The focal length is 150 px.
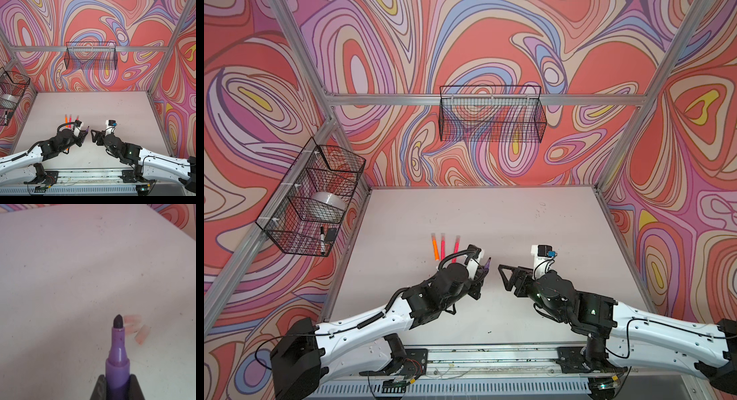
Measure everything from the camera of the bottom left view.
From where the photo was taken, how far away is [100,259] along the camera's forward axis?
1.349ft

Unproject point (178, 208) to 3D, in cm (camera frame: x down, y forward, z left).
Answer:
(-37.2, 59.6, -34.2)

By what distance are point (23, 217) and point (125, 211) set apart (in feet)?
1.180

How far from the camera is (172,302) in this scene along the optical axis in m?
0.348

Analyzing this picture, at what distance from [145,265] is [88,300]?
198mm

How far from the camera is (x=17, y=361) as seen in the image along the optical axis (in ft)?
0.834

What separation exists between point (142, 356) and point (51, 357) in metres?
0.159

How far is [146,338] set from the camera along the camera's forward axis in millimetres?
293

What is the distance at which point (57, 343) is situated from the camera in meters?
0.276

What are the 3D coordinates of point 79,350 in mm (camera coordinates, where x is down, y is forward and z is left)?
(80, 271, 31)

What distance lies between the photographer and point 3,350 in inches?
10.33

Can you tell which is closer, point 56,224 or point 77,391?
point 77,391

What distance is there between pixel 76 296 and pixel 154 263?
9.85 inches

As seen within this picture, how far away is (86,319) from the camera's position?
30.7 centimetres

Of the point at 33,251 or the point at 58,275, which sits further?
the point at 33,251

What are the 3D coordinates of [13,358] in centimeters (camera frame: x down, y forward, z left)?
(8.4, 25.7, 13.2)

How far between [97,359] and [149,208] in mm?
635

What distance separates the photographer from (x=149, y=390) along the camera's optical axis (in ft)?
0.794

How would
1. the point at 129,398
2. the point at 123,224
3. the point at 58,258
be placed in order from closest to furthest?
the point at 129,398, the point at 58,258, the point at 123,224

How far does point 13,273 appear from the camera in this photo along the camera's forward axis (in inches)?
13.91

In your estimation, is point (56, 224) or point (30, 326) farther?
point (56, 224)

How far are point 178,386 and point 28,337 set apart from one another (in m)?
0.274

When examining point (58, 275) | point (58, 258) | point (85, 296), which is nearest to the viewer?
point (85, 296)
